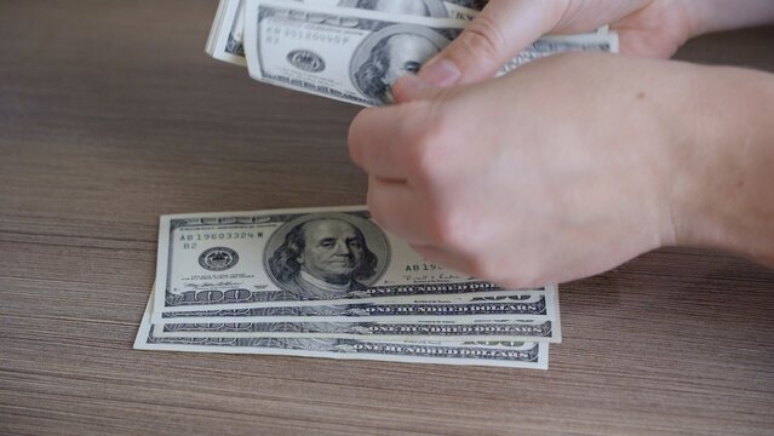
I'm curious how long the hundred dollar bill @ 356,350 is. (Unit: cm)
=> Roughly 15.4 cm.
How long is the fanned stack of bills @ 331,293, as best you can tell? (Unit: cm)
=> Roughly 16.0 cm.
